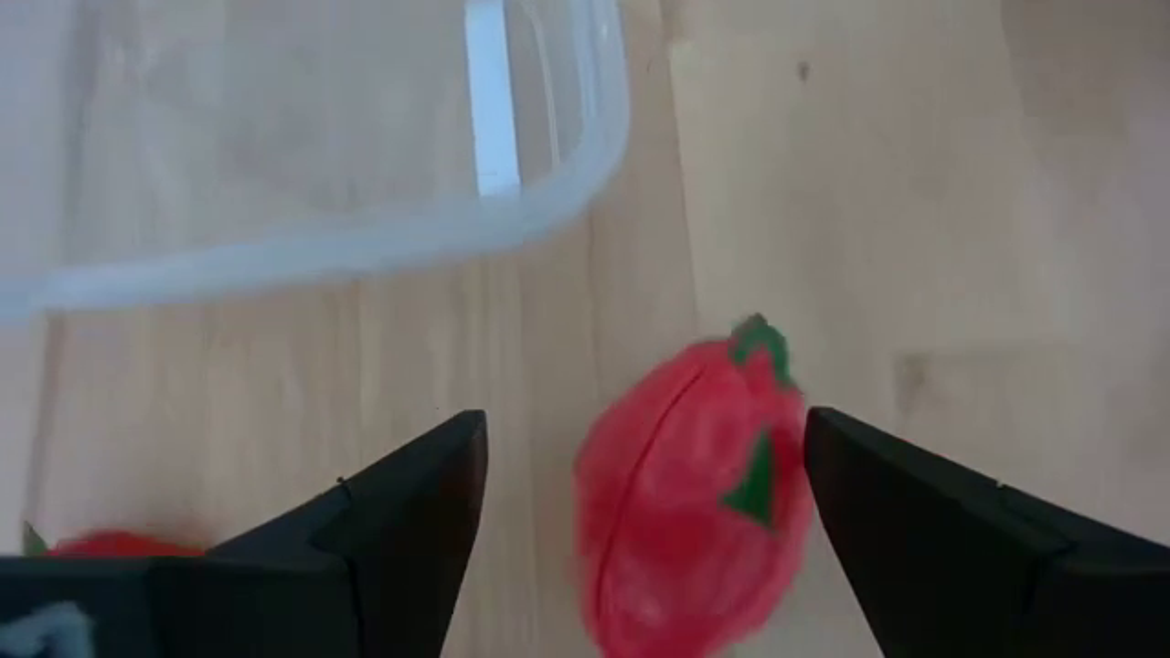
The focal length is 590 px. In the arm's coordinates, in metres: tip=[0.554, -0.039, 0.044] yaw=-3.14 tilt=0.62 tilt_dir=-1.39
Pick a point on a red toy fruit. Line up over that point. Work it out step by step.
Red toy fruit: at (691, 492)
Spot straight below the gripper: (646, 438)
Gap right in the picture ≈ 0.008 m
Gap up in the picture ≈ -0.010 m
Picture right, in the arm's axes = (cos(yaw), sin(yaw)) = (cos(-3.14), sin(-3.14)) = (-1.000, -0.002)
Picture up, in the arm's axes = (-sin(yaw), cos(yaw)) = (0.002, -1.000)
Move = gap right · picture right + gap up · picture up = 0.008 · (-1.000, -0.002) + (-0.010) · (0.002, -1.000) = (-0.008, 0.010) m
New position = tip + move = (0.554, -0.039) + (-0.008, 0.010) = (0.546, -0.029) m
Length of the move = √((-0.008)² + 0.010²) = 0.013 m
Lined up before moving (within 0.02 m)? 0.013 < 0.02, so yes
